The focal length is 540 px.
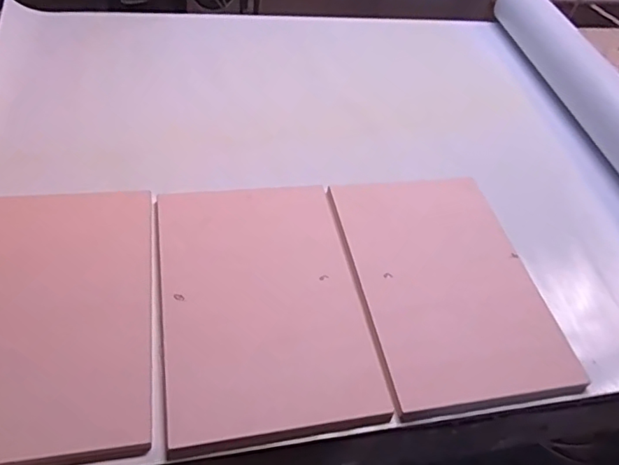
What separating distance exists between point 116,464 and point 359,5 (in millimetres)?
2069

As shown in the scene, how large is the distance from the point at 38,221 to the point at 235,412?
45.7 cm

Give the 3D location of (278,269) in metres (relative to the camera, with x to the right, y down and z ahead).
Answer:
(-0.055, 0.067, 0.964)

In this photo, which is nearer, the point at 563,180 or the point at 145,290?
the point at 145,290

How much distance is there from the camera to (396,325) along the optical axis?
0.918m

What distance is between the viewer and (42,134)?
3.834ft

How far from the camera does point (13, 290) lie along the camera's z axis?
2.779 ft

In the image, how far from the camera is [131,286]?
910 millimetres

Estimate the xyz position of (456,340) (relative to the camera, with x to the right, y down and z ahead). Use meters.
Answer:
(0.252, 0.185, 0.922)

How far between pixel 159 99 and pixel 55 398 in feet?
2.622

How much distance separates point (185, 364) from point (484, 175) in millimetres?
1008

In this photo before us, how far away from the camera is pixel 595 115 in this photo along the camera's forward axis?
1.392m

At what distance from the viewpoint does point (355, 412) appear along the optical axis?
0.809 metres

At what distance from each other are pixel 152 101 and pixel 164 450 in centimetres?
90.6

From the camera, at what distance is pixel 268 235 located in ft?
3.306

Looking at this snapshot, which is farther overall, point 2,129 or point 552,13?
point 552,13

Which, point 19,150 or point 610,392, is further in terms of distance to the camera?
point 19,150

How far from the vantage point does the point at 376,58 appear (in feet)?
5.228

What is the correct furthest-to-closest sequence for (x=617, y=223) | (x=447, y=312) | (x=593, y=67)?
(x=593, y=67) > (x=617, y=223) > (x=447, y=312)

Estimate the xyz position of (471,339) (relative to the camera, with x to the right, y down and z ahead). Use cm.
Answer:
(28.0, 18.4, 92.9)

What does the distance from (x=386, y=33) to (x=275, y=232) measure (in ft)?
2.897

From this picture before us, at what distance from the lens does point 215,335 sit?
2.860 ft

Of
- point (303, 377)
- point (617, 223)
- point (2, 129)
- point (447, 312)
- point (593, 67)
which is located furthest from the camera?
point (593, 67)
